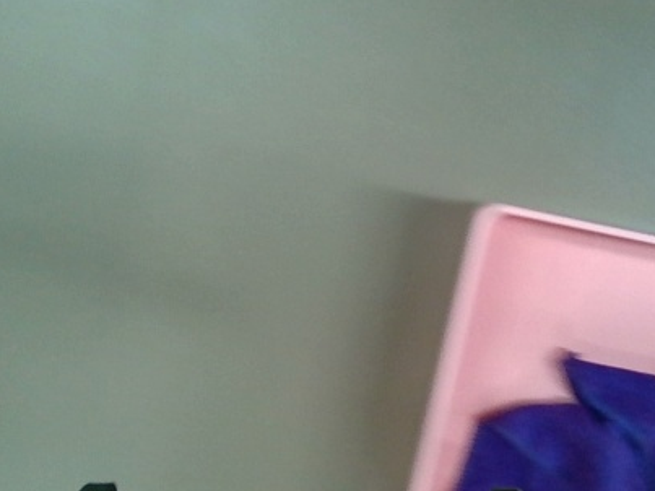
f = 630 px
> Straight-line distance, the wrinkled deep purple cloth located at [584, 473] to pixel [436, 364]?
5.3 inches
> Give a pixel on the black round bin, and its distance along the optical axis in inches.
There isn't a black round bin in this view.
